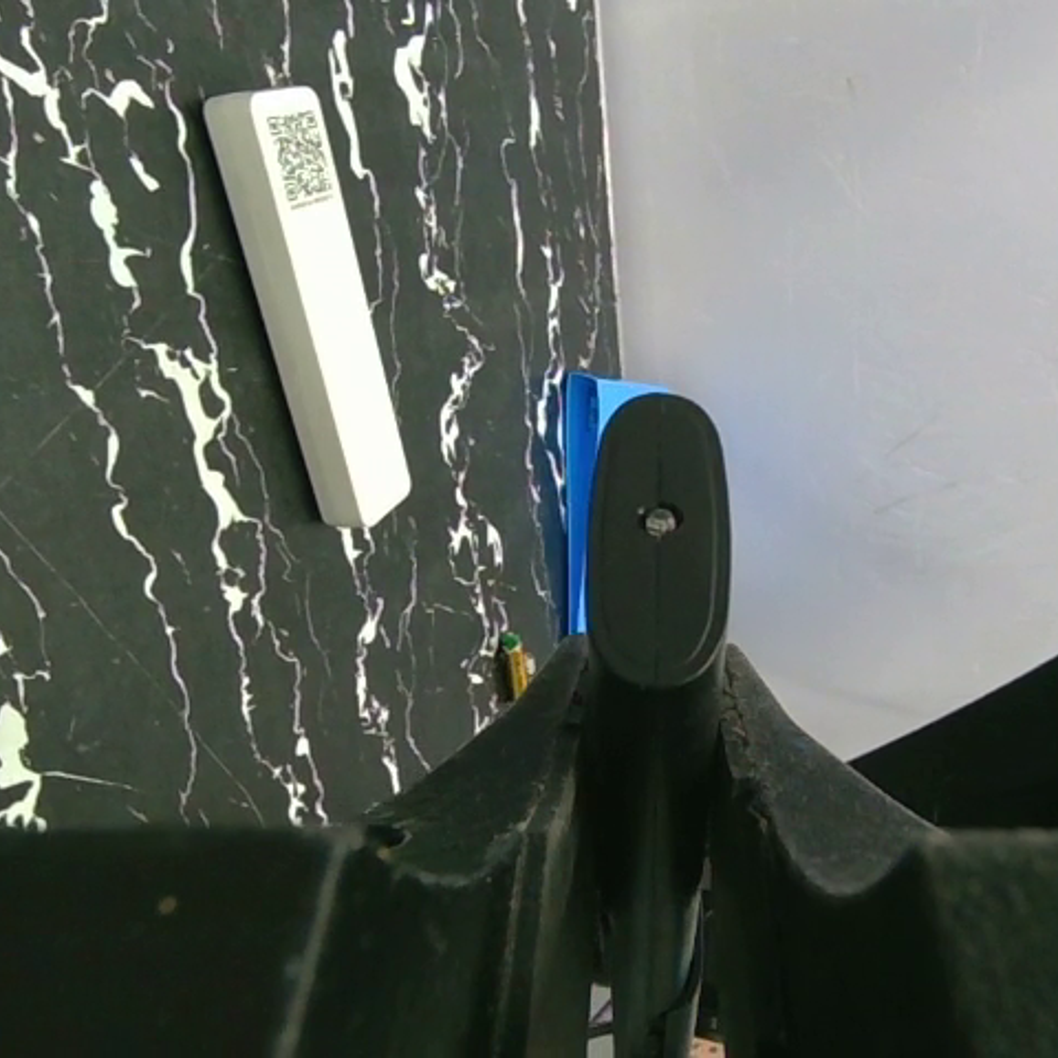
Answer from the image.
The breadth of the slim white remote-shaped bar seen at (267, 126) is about 3.5 centimeters.
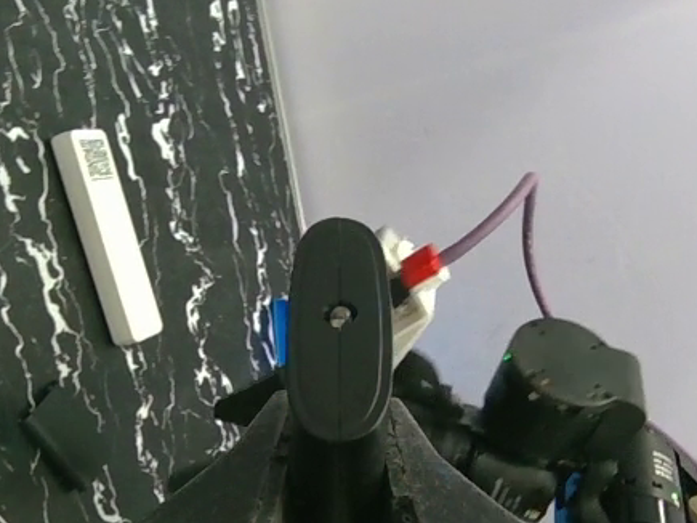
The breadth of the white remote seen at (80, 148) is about 3.6 centimeters.
